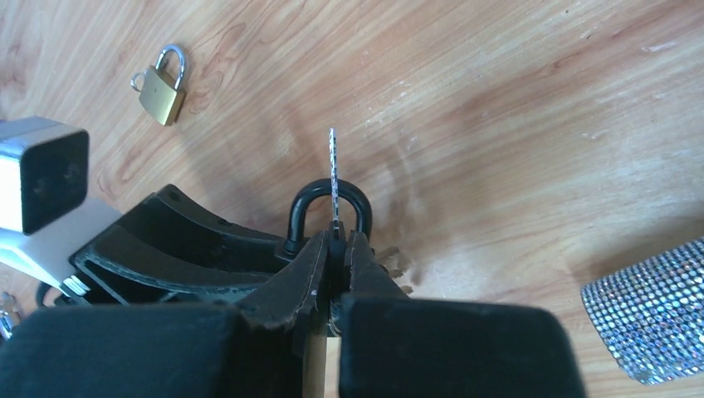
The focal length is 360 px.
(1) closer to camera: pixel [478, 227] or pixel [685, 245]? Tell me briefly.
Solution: Going with pixel [685, 245].
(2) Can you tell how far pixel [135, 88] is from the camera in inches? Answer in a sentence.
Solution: The depth is 11.3 inches.
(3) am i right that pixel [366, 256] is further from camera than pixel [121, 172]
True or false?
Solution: False
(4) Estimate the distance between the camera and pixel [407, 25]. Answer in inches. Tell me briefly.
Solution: 7.0 inches from the camera.
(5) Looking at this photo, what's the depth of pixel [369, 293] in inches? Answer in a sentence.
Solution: Its depth is about 3.1 inches.
